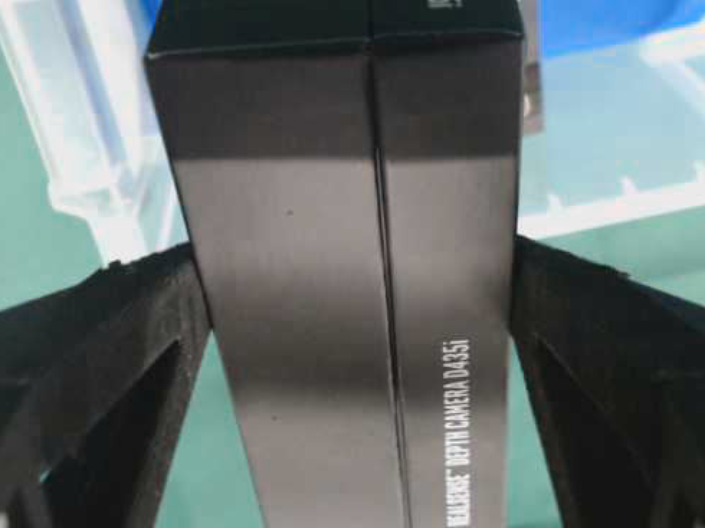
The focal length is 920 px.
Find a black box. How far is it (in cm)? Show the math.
Position in the image: (335, 202)
Edges: (184, 210), (517, 210)
Apparent size = 517 - 184 = 333 px
Real size ≈ 4.9 cm
Depth = focal length * real size / apparent size = 920 * 4.9 / 333 = 13.5 cm
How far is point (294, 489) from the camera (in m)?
0.18
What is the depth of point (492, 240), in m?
0.14
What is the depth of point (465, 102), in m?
0.12
